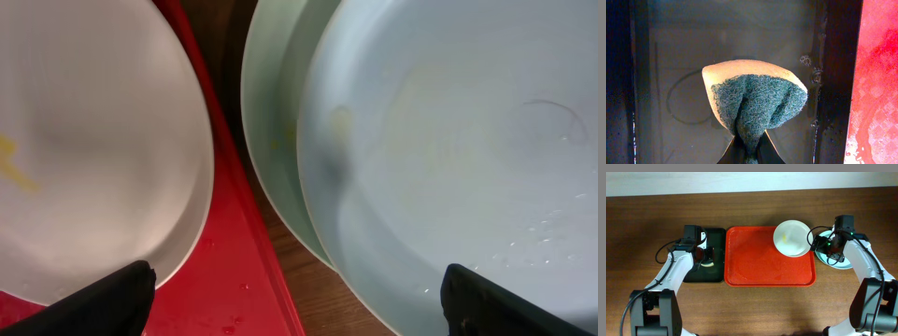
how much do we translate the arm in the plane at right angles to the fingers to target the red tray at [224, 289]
Left: 42 millimeters, then down: 66 millimeters
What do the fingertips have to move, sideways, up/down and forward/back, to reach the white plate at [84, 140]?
Left: 116 millimeters, then up: 16 millimeters, then forward: 83 millimeters
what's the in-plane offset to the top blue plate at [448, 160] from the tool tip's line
Right: 69 millimeters, then up: 17 millimeters
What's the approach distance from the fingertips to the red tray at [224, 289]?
57 millimeters
